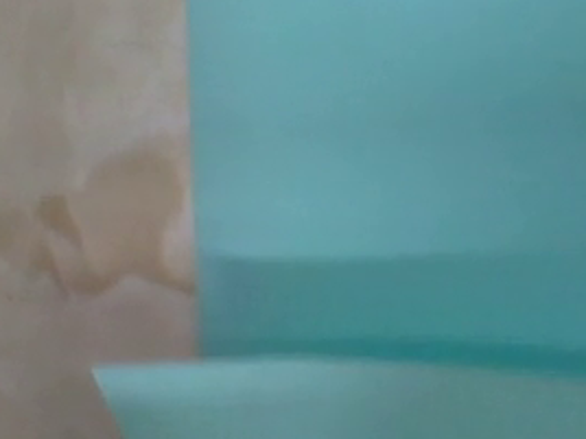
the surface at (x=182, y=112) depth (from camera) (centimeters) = 15
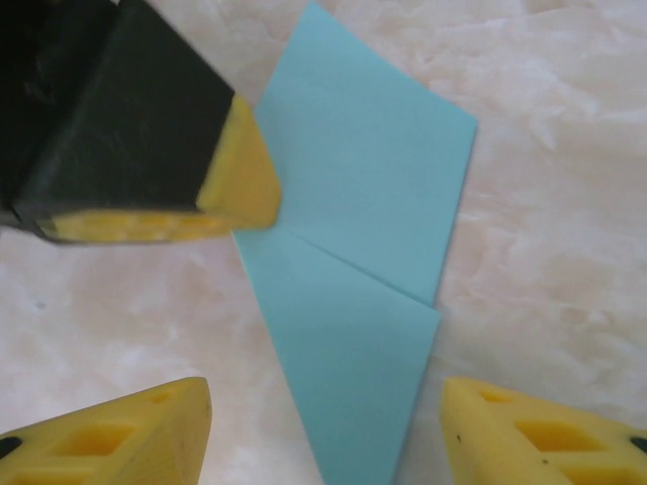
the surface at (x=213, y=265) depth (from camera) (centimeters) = 19
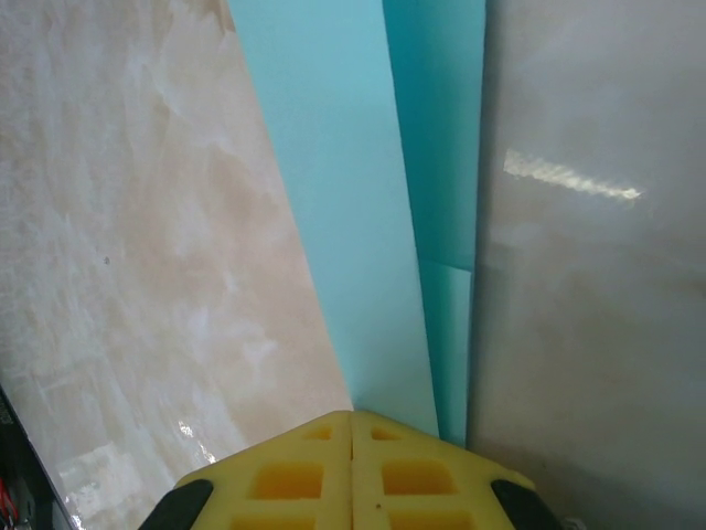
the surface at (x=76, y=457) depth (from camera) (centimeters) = 22
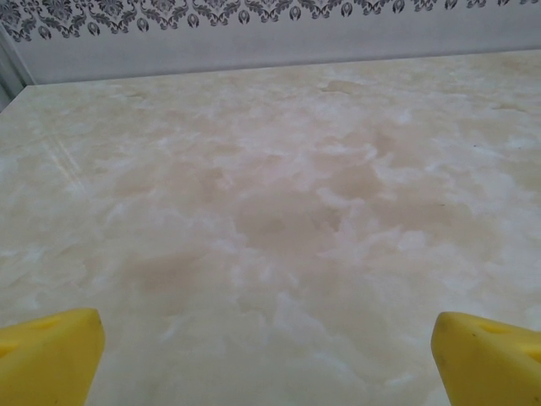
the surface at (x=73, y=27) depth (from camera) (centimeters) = 37
